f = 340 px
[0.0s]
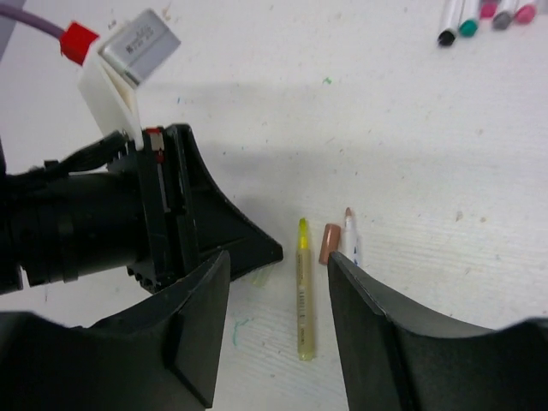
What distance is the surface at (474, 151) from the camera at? about 24.1 centimeters
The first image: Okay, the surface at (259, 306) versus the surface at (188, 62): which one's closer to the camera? the surface at (259, 306)
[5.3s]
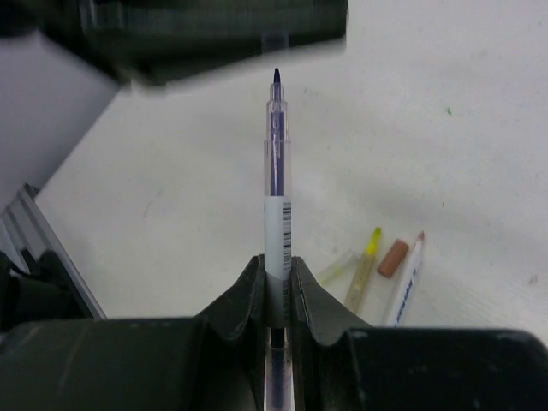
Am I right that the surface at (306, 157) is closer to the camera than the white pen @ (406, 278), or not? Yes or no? no
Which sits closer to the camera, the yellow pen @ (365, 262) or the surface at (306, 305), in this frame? the surface at (306, 305)
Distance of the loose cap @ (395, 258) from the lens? about 26.4 centimeters
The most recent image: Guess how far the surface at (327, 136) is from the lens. about 35.0 centimeters
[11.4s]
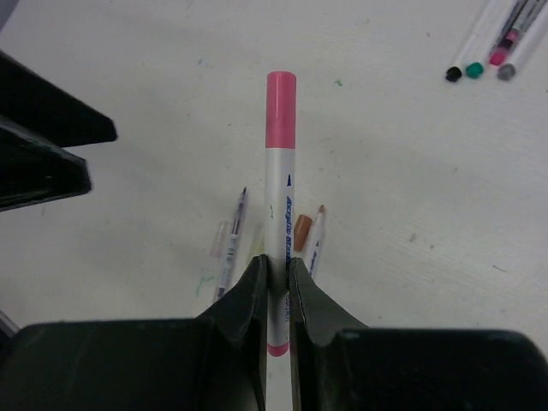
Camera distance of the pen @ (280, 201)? about 13.6 centimeters
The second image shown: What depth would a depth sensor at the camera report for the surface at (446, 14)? about 34.7 centimeters
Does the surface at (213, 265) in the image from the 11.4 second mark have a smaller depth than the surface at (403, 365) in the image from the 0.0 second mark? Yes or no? no
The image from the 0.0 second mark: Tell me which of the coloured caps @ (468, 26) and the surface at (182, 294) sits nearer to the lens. the surface at (182, 294)
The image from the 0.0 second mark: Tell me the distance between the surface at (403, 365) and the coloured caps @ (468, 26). about 28.7 centimeters
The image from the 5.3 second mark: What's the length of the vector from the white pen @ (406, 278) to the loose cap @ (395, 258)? about 1.8 centimeters
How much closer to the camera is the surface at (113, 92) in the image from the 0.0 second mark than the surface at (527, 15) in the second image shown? 13.8 centimeters
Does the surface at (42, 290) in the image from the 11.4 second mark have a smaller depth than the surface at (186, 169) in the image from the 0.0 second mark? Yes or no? no
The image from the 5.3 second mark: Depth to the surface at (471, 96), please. about 29.9 centimeters
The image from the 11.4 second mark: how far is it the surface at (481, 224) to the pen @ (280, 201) about 19.5 centimeters
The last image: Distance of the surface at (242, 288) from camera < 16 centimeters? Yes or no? yes
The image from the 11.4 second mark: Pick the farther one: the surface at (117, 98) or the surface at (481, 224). the surface at (117, 98)
